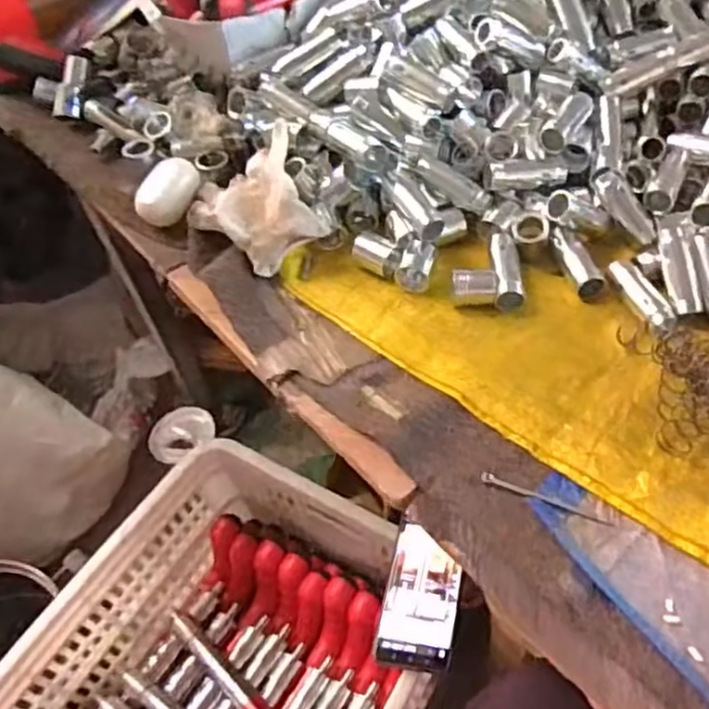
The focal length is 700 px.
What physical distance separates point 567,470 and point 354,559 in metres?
0.452

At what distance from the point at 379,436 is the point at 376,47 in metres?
0.391

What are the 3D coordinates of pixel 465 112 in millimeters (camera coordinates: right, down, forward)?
(101, -214, 609)

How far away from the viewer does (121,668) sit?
2.943 feet

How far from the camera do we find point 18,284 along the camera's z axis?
1.443 metres

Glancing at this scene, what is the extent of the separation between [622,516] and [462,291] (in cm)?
21.2

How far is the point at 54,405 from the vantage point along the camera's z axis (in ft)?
3.526

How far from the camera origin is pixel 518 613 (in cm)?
40.5

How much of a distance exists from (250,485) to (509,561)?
0.522 m

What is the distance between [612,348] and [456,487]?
0.171 meters

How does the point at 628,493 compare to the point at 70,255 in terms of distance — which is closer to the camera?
the point at 628,493

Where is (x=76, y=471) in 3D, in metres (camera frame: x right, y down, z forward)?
(-0.399, 0.171, 1.084)

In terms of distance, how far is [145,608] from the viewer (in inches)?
35.54

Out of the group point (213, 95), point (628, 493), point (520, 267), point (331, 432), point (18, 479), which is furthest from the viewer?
point (18, 479)

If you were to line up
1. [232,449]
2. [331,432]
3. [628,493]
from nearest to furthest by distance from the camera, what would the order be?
[628,493]
[331,432]
[232,449]

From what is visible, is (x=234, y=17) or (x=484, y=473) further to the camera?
(x=234, y=17)

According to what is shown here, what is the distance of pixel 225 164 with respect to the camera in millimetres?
672

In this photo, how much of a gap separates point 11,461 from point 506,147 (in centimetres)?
82.0

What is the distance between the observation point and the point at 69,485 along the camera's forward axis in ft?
3.586

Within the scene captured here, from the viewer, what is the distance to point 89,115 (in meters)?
0.749

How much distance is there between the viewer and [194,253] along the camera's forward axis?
2.042 ft

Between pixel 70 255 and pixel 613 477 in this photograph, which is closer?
pixel 613 477

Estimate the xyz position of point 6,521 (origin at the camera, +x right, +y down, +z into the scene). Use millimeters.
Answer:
(-480, 234, 1047)
